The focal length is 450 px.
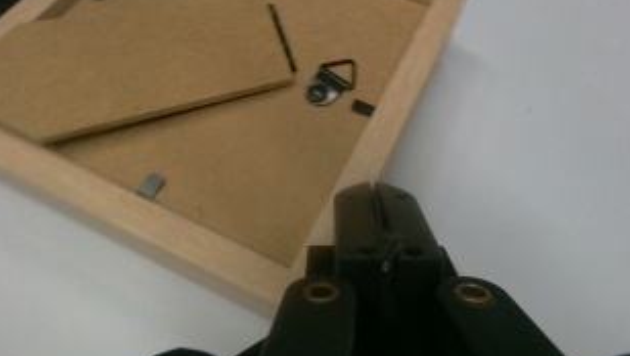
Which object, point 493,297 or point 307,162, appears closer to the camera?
point 493,297

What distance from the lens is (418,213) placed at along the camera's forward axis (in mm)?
85

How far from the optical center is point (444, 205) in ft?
0.48

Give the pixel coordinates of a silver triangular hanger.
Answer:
[334, 80]

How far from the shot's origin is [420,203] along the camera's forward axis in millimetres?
146

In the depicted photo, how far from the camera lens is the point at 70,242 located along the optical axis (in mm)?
134

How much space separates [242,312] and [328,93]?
0.223 feet

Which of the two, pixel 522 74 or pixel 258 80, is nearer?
pixel 258 80

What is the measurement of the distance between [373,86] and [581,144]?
3.25 inches

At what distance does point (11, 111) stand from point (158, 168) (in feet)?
0.15

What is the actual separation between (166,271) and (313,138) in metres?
0.06

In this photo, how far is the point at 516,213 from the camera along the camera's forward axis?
0.14m

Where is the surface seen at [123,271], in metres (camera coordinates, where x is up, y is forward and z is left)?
(-0.028, 0.131, 0.056)

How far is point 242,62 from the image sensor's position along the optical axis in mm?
131

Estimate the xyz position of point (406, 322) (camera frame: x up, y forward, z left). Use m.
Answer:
(-0.024, 0.073, -0.015)

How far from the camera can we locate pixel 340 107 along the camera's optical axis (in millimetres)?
132

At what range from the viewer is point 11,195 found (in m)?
0.14

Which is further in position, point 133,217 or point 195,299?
point 195,299
